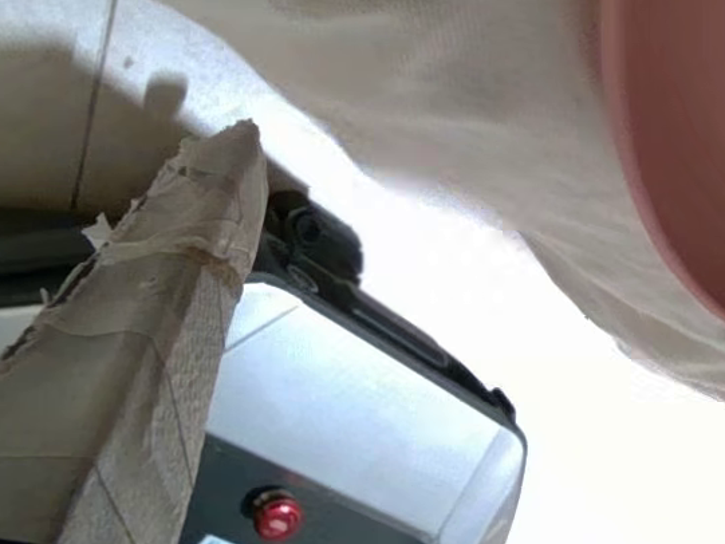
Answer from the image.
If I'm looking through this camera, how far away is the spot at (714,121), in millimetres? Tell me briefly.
191mm from the camera.
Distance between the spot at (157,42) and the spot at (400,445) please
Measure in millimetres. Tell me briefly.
The distance is about 337mm.
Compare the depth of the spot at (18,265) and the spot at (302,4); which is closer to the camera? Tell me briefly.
The spot at (302,4) is nearer the lens.
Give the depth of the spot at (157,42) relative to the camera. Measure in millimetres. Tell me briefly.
Around 649mm.
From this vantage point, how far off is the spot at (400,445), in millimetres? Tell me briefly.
Looks like 561mm.
